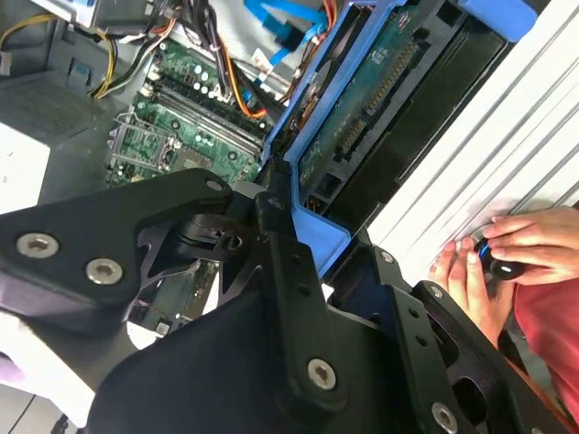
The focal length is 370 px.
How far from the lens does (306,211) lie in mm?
120

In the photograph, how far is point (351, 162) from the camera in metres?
0.121

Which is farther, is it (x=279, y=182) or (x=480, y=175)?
(x=480, y=175)

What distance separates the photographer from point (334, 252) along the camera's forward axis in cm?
12.5

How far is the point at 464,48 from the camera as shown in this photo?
0.100 metres

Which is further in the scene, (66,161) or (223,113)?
(223,113)

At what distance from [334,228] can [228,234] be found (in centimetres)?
3.6

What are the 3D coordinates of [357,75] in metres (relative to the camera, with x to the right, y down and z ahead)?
(0.024, -0.050, 0.129)

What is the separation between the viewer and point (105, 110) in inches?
15.48

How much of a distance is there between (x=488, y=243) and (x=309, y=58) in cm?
33.2

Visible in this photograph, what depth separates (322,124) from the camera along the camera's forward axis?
0.144 metres

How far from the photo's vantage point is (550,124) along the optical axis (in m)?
0.423

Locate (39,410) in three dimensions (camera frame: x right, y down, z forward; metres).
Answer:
(-0.923, 0.717, 1.324)

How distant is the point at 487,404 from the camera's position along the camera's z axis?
90mm

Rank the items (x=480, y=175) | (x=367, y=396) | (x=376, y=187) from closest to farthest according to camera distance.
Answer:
1. (x=367, y=396)
2. (x=376, y=187)
3. (x=480, y=175)

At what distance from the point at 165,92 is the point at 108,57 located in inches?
3.14

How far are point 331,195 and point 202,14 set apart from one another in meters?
0.263

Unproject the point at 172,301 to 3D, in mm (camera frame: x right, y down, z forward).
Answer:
(-138, 100, 427)

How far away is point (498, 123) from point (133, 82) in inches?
16.83

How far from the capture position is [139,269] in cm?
7.1

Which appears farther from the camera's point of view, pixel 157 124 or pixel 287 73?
pixel 157 124

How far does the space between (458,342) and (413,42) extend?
8.7 cm

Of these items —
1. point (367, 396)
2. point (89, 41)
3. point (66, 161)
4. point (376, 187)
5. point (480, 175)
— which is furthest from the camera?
point (480, 175)
